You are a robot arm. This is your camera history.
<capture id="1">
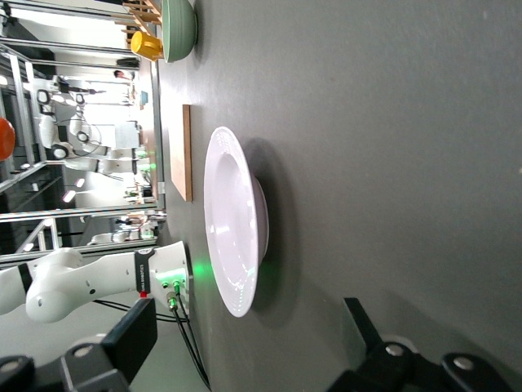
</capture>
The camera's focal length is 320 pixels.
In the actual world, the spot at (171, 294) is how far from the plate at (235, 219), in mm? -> 596 millimetres
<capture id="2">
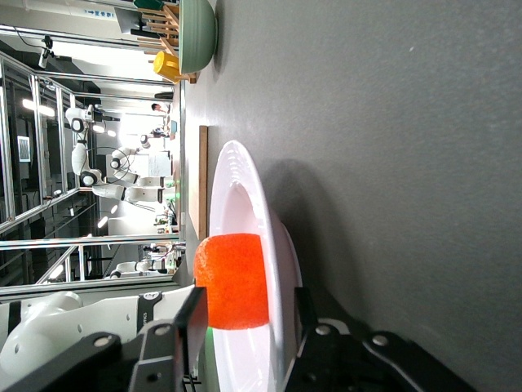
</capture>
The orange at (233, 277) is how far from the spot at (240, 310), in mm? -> 19 millimetres
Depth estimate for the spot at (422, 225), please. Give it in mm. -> 104 millimetres
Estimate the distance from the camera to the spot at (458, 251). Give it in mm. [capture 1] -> 139 millimetres
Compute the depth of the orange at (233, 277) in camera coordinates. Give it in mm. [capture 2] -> 186 millimetres
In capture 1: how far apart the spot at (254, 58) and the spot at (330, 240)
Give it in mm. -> 225 millimetres
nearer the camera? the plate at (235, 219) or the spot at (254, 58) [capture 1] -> the spot at (254, 58)
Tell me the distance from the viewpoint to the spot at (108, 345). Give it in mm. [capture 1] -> 115 millimetres
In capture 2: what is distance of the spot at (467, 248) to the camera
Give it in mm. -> 88 millimetres
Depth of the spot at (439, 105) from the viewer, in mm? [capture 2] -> 97 millimetres
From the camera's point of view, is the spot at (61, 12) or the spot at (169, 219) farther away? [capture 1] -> the spot at (61, 12)
